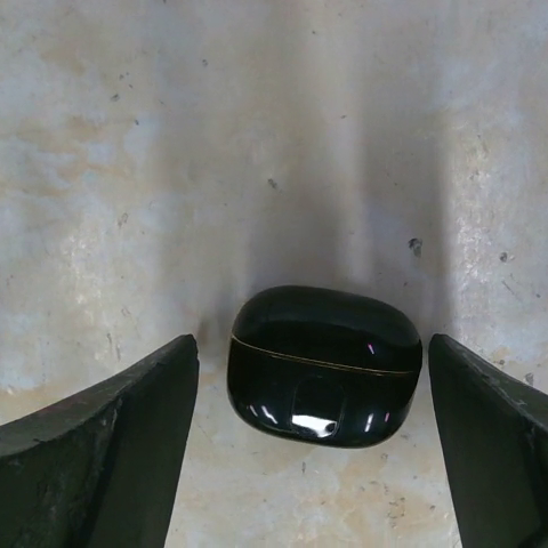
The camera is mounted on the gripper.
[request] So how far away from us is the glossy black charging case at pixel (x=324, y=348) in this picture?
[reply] 129 millimeters
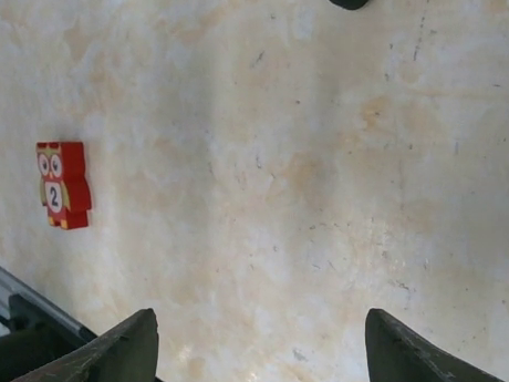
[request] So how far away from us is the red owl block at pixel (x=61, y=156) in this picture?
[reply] 371 millimeters
